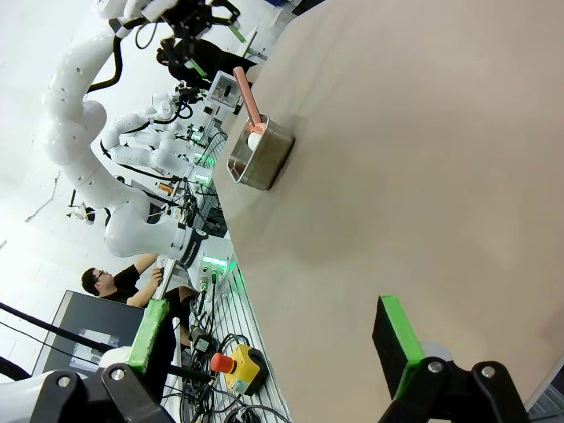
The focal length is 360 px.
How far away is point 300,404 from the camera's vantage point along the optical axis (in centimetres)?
31.4

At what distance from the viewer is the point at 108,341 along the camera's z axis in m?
1.16

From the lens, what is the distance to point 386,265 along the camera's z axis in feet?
0.96

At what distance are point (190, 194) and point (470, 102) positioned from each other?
2256mm

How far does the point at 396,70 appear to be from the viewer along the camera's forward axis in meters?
0.39

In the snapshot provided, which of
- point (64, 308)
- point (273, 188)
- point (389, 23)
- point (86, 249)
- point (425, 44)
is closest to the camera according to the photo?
point (425, 44)

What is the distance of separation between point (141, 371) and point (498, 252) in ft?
0.68

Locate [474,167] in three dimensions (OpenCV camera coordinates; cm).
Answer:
(14.3, -3.2, 24.3)

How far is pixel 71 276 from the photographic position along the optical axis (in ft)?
13.74

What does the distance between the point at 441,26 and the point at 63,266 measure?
16.590 feet

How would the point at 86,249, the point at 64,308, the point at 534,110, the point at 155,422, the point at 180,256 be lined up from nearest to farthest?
the point at 155,422 → the point at 534,110 → the point at 180,256 → the point at 64,308 → the point at 86,249

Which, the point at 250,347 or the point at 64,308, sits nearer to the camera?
the point at 250,347

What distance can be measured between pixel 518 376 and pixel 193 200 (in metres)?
2.29

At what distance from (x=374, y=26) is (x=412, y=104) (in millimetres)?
234

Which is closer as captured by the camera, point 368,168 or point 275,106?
point 368,168

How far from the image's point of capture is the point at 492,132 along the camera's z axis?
235 millimetres

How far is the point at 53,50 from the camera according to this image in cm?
409.3

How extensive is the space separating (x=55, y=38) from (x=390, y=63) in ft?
17.93

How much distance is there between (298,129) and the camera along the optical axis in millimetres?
614

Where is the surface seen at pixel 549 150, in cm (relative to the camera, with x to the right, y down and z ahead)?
(17.0, -3.9, 18.5)

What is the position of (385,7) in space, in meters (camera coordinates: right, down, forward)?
(0.161, -0.317, 0.488)

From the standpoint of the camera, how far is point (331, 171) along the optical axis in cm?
44.8

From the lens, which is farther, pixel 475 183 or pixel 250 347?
pixel 250 347
